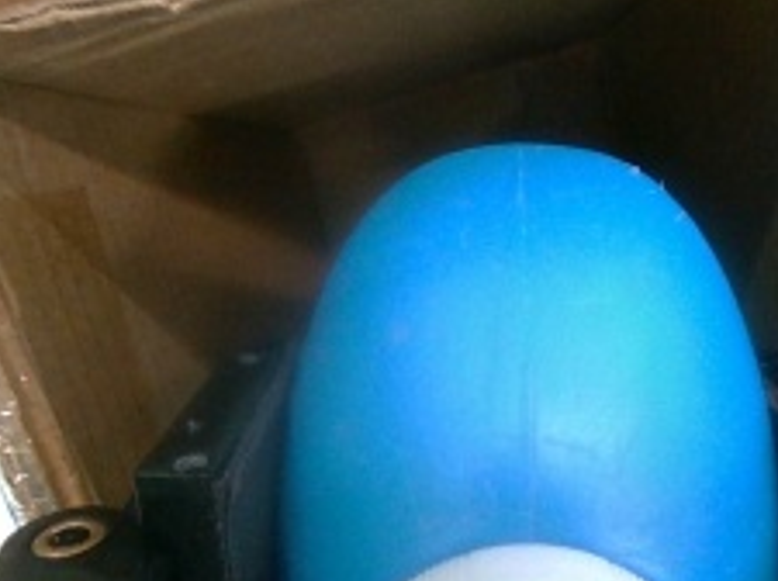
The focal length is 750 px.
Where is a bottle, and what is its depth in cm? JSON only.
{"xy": [530, 413], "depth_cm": 7.2}
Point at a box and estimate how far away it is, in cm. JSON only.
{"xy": [758, 63], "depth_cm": 11.2}
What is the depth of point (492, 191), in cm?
8.4
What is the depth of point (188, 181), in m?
0.134
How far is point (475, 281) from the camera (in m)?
0.078
